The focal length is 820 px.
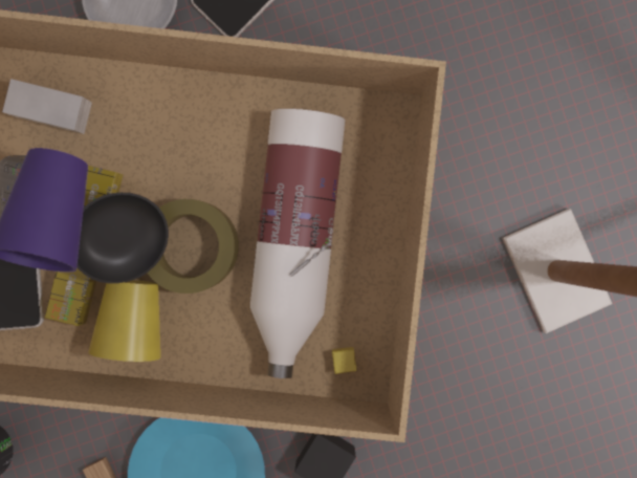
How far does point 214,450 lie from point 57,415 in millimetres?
199

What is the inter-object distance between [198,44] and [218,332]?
1.160 feet

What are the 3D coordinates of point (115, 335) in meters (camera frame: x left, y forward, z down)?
(0.231, 0.945, 0.110)

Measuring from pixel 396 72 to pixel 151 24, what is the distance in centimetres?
32.4

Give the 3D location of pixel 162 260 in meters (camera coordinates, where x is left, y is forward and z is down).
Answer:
(0.189, 1.003, 0.026)

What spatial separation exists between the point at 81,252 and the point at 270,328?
0.23 metres

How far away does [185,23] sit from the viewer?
102.6 cm

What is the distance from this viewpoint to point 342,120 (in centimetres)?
96.0

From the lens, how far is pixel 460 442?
3.351 ft

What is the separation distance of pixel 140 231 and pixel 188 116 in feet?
0.53

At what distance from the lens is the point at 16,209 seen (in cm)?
83.2

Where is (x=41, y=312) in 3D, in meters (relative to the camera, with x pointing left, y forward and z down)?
(0.339, 1.018, 0.090)

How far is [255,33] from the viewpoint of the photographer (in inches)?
40.36

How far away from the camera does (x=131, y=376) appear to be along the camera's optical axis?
1.02 metres

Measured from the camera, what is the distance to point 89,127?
1.02 m

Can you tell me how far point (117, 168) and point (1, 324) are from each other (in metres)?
0.24

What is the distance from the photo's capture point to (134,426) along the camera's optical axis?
1027 mm

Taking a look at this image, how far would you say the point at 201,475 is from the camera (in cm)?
102.2

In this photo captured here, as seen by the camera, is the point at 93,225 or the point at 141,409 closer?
the point at 141,409
